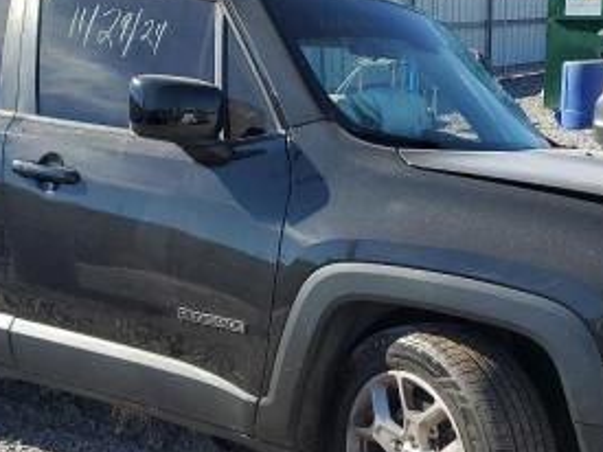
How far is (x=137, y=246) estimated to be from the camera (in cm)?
360

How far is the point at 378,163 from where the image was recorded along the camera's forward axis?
3.31 meters

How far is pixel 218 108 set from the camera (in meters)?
3.43

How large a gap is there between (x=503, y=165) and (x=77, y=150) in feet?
4.70

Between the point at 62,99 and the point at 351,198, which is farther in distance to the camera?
the point at 62,99

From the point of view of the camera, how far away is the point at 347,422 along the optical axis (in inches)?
131

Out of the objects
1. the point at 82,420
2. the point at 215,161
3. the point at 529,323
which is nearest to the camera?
the point at 529,323

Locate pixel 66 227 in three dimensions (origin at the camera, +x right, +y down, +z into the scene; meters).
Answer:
(-0.79, 0.01, 3.77)

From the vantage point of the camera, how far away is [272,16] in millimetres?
3621

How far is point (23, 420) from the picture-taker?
4.62m

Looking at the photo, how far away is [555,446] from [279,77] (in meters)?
1.41

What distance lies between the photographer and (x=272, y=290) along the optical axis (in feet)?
10.9

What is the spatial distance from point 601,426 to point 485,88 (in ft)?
5.90

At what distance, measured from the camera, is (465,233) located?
10.0ft

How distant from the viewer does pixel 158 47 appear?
3.77m

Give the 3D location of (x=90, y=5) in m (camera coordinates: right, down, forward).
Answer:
(-0.73, -0.76, 3.95)

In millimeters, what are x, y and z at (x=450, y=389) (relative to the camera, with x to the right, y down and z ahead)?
(410, 449, 3013)

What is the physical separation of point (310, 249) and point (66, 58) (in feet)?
4.21

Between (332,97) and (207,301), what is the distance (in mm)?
753

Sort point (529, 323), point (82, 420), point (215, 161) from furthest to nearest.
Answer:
1. point (82, 420)
2. point (215, 161)
3. point (529, 323)

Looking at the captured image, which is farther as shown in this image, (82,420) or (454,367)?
(82,420)

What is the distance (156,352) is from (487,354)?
1.15m
